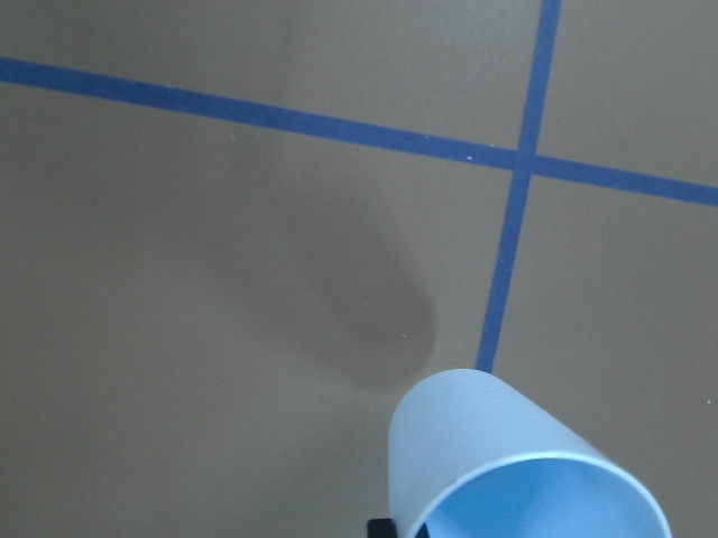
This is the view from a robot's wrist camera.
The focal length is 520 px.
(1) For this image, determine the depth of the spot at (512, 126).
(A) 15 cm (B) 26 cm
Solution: (B)
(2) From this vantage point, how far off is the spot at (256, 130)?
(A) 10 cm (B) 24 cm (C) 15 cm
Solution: (B)
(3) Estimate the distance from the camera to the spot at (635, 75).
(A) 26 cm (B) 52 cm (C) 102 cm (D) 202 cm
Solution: (A)
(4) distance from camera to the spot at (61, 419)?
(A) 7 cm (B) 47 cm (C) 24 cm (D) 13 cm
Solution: (C)
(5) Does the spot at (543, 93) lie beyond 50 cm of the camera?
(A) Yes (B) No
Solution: (B)
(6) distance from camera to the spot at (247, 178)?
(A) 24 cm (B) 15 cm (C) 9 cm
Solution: (A)
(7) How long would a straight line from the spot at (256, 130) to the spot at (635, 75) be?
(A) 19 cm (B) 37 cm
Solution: (A)
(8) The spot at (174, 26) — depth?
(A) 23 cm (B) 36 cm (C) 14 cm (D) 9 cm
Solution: (A)
